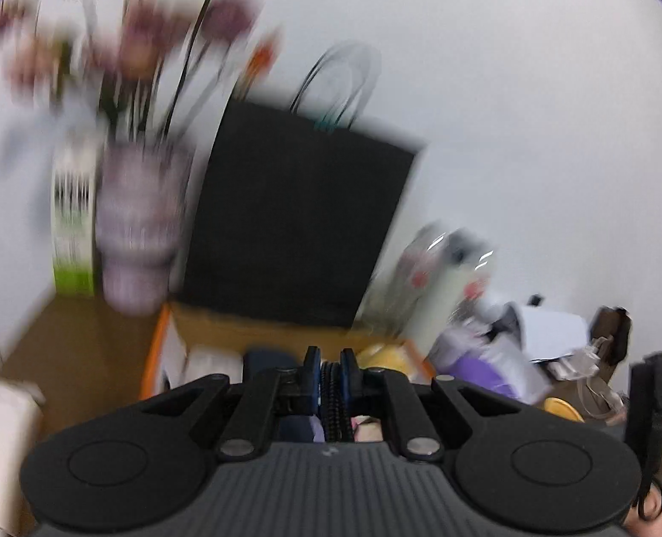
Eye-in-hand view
**From where this photo was taken, how far away is point (138, 195), in cm?**
approx. 32.2 centimeters

**closer one? point (372, 323) / point (166, 205)**
point (166, 205)

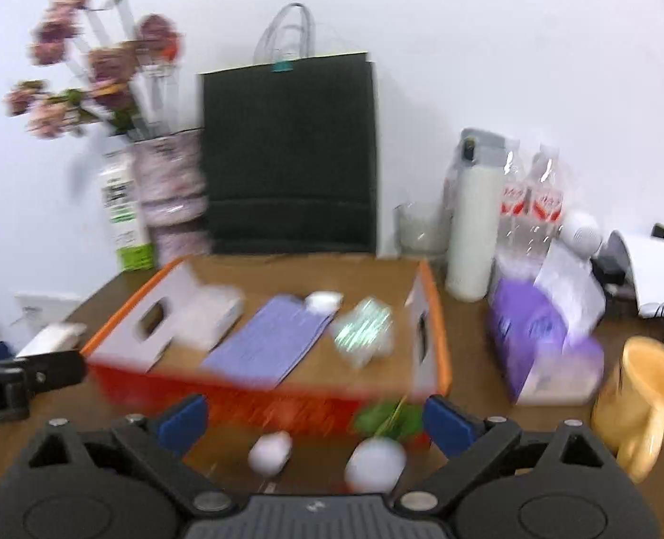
**From where this photo was taken, how far away is point (472, 334), in cm?**
approx. 39.7 centimeters

**closer one? point (148, 101) / point (89, 281)**
point (148, 101)

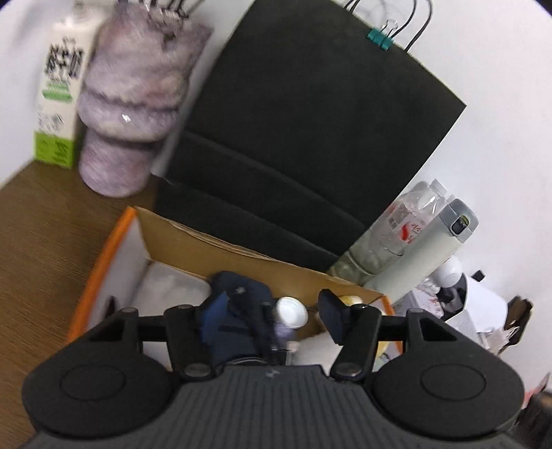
**From where this photo was taken, how far away is point (257, 226), in cm?**
approx. 32.8 centimeters

